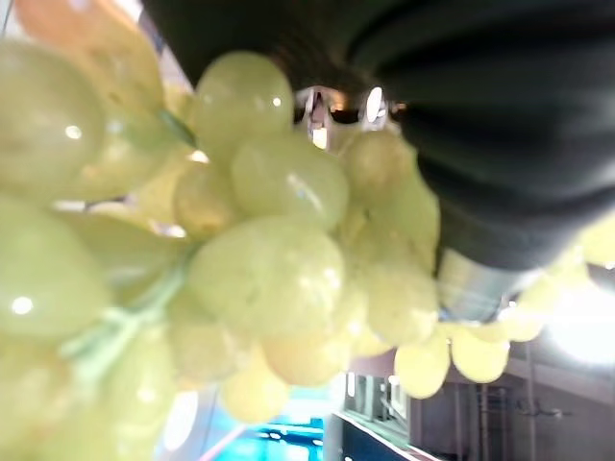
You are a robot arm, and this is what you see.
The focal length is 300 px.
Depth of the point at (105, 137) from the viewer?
About 6.2 cm.

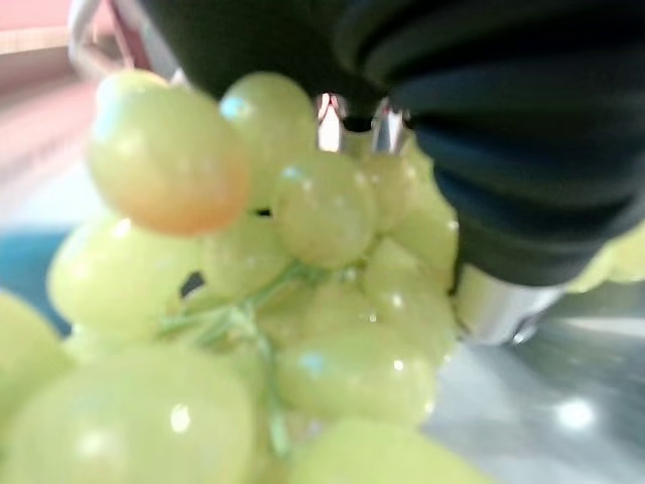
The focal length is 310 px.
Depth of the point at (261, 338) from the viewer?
About 7.7 cm.

